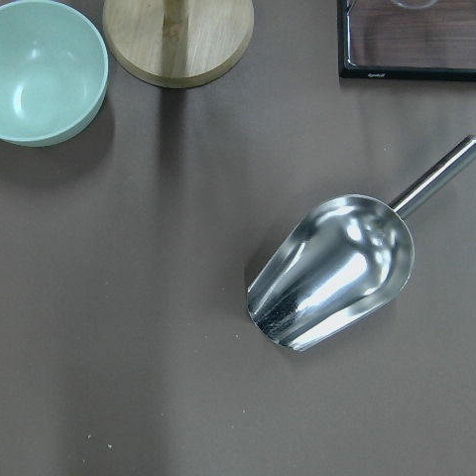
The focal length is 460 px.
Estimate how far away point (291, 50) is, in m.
0.461
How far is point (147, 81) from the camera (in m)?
0.452
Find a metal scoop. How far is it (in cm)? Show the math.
Position in the image: (344, 263)
Edges: (347, 196), (402, 287)
Size in the image = √((402 - 347)² + (287 - 196)²) = 106 px
True size ≈ 8.9 cm
Distance from the camera = focal length · true size / size in the image = 460 · 8.9 / 106 = 38.6 cm
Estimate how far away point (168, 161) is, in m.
0.439
